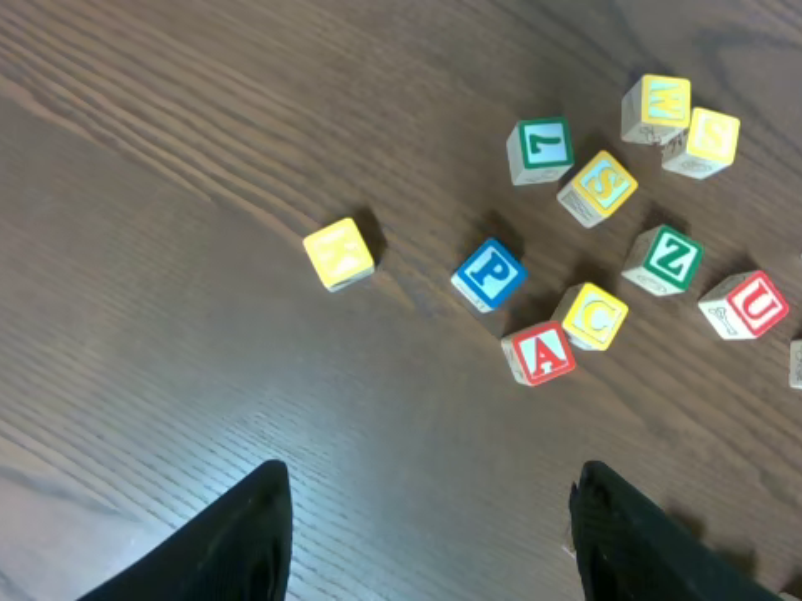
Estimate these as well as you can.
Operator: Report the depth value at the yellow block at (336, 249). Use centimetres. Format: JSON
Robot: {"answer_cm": 30.1}
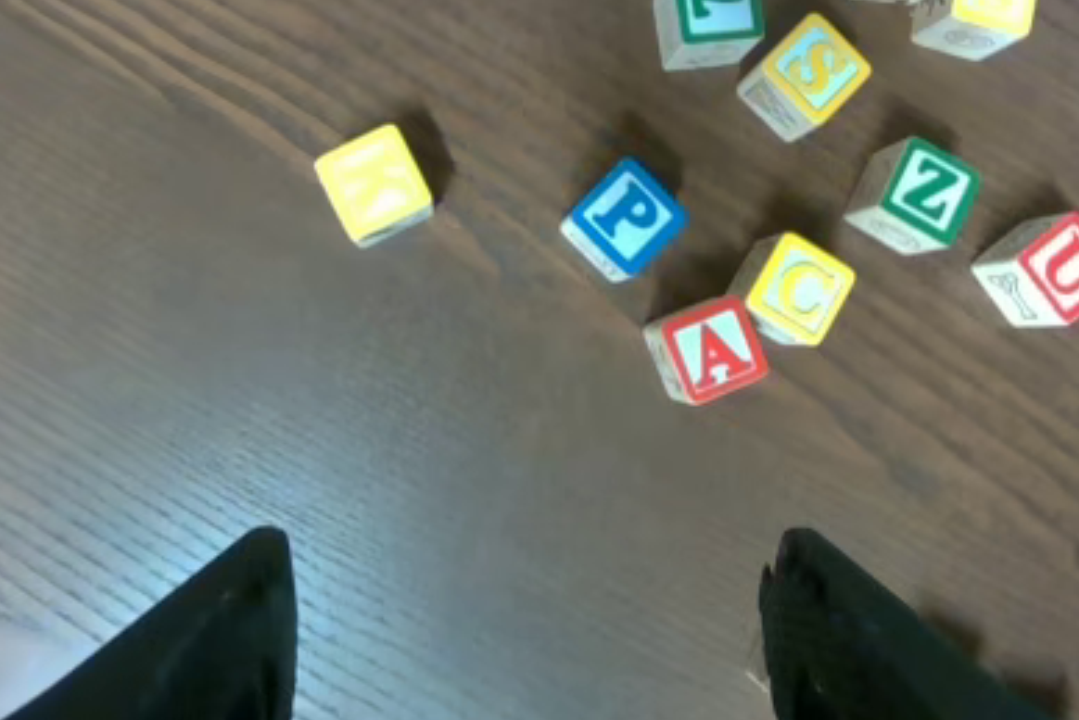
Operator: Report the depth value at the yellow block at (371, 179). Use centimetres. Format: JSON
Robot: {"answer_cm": 30.2}
